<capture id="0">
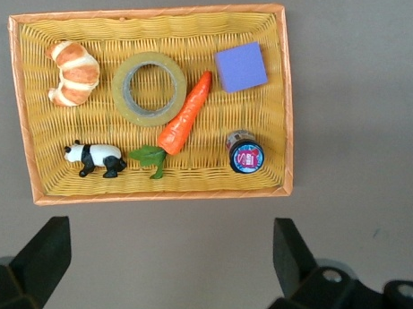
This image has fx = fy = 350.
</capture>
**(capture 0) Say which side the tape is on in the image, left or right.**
left

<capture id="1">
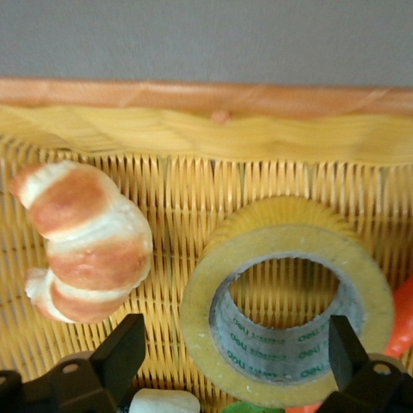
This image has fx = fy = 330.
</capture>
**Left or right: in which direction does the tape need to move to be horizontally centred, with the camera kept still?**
left

